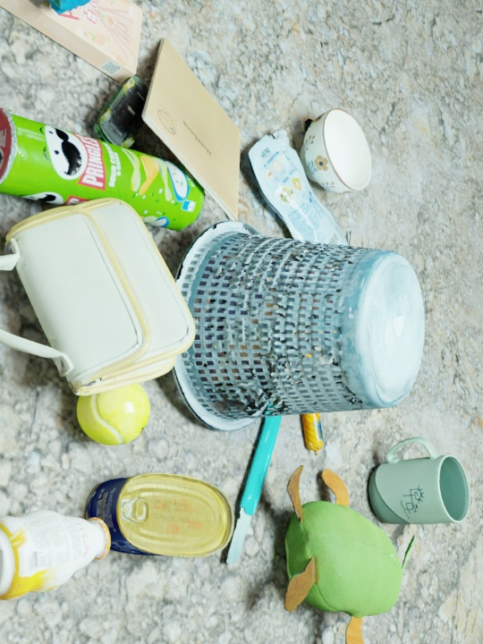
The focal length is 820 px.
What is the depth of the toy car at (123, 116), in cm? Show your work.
Edges: (136, 75), (110, 143)
Actual size ~ 7.5 cm
Size in pixels = sqrt((136 - 110)**2 + (143 - 75)**2) = 73 px
Distance from the camera = focal length * actual size / size in pixels = 820 * 7.5 / 73 = 84.2 cm
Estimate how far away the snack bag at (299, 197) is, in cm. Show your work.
Edges: (265, 134), (329, 243)
Actual size ~ 16.1 cm
Size in pixels = sqrt((329 - 265)**2 + (243 - 134)**2) = 126 px
Distance from the camera = focal length * actual size / size in pixels = 820 * 16.1 / 126 = 104.8 cm
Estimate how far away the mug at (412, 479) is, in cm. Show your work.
Edges: (367, 484), (468, 484)
Actual size ~ 13.0 cm
Size in pixels = 468 - 367 = 101 px
Distance from the camera = focal length * actual size / size in pixels = 820 * 13.0 / 101 = 105.5 cm
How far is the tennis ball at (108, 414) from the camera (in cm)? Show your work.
Edges: (76, 414), (150, 414)
Actual size ~ 6.6 cm
Size in pixels = 150 - 76 = 74 px
Distance from the camera = focal length * actual size / size in pixels = 820 * 6.6 / 74 = 73.1 cm
